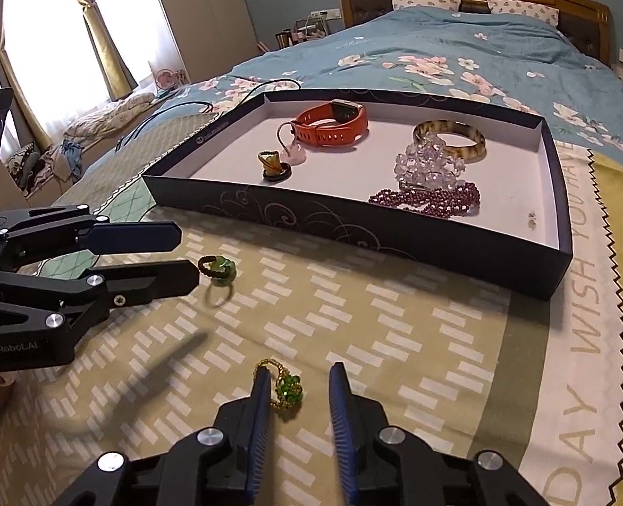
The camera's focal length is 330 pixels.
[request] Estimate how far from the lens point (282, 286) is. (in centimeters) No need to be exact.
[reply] 17 cm, roughly.
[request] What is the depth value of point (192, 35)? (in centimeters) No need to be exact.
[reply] 200 cm or so.
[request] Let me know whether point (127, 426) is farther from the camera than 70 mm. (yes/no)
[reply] Yes
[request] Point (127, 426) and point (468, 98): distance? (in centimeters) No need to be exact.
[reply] 63 cm
